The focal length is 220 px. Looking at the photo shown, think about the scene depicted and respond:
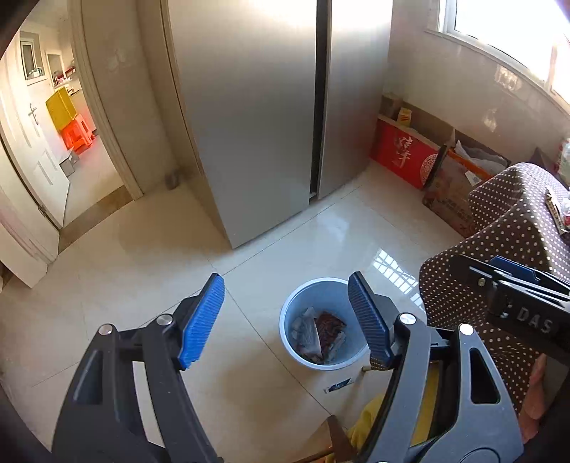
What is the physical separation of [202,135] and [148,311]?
28.38 inches

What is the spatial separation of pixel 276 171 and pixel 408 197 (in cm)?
81.0

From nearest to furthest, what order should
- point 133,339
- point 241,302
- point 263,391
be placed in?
point 133,339, point 263,391, point 241,302

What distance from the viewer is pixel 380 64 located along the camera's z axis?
0.706m

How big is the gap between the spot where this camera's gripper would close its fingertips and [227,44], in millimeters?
488

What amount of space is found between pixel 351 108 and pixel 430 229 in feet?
2.356

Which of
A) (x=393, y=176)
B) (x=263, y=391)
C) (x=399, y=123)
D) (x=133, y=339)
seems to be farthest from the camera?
(x=393, y=176)

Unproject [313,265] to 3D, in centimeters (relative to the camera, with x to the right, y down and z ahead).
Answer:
(11.1, 17.5, 86.6)

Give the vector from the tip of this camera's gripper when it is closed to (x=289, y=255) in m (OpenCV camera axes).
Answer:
(0.015, 0.105, 0.765)

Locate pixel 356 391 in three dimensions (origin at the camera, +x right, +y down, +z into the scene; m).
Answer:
(0.234, 0.564, 0.539)

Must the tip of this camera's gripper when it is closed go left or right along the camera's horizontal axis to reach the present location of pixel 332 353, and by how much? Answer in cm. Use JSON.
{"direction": "right", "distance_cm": 14.5}

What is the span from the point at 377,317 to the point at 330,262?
81.3 cm

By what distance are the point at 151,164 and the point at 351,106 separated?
1097mm

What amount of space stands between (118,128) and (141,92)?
0.717 ft

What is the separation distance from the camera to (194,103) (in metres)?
0.412

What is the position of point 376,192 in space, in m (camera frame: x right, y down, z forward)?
(0.492, -0.157, 1.124)

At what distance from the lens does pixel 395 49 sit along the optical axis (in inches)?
34.76

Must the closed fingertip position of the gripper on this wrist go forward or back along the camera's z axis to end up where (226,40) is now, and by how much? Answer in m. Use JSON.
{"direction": "forward", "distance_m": 0.209}

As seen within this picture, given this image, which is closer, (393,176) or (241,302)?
(241,302)

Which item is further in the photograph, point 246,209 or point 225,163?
point 246,209

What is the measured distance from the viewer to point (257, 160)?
661mm

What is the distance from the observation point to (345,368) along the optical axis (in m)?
0.599

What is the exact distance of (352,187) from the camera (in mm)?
1146

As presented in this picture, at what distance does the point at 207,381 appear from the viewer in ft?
1.854

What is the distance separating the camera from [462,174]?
2.550 feet

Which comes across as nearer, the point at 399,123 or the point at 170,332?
the point at 170,332

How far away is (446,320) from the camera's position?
27.3cm
